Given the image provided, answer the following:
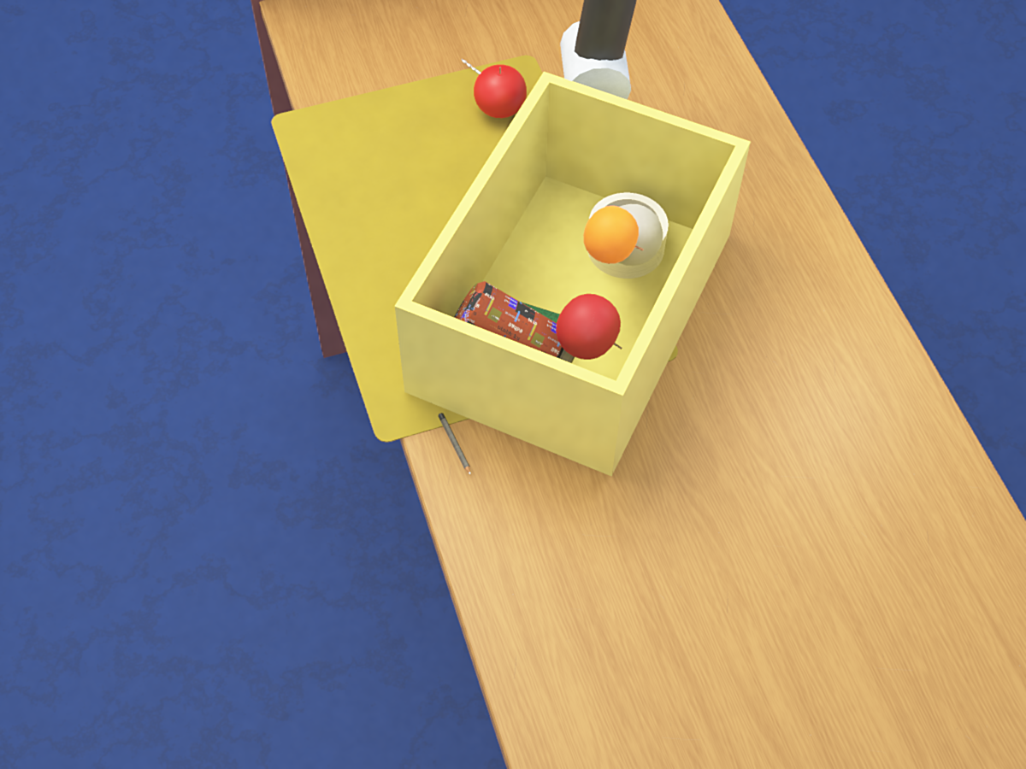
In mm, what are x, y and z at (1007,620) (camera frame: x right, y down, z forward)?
(519, 248, 1425)

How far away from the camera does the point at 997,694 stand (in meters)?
1.38

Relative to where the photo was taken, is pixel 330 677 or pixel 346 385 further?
pixel 346 385

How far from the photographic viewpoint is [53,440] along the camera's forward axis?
2583mm

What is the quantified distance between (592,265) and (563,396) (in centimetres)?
29.7

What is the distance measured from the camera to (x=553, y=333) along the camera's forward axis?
4.873 feet

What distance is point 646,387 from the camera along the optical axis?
151.1 cm

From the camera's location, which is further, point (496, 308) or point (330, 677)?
point (330, 677)

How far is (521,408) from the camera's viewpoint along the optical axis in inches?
58.35

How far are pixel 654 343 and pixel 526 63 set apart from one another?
590 mm

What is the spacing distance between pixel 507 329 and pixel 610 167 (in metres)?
0.32

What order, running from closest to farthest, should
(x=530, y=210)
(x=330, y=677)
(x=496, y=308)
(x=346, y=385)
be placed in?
(x=496, y=308) < (x=530, y=210) < (x=330, y=677) < (x=346, y=385)

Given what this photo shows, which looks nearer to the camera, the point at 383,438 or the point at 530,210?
the point at 383,438

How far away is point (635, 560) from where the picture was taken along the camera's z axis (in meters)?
1.46

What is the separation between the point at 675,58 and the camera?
6.129 ft

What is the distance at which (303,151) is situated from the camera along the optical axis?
5.805 ft

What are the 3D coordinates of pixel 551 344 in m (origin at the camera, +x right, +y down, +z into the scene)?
(0.041, -0.043, 1.479)

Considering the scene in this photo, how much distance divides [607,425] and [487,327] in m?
0.17

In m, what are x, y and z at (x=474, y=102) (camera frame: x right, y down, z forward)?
(-0.052, -0.377, 1.818)

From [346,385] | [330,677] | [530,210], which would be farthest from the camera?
[346,385]

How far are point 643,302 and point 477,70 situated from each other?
1.442 feet

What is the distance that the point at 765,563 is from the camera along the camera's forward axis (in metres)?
1.46

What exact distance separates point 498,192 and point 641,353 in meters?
0.30
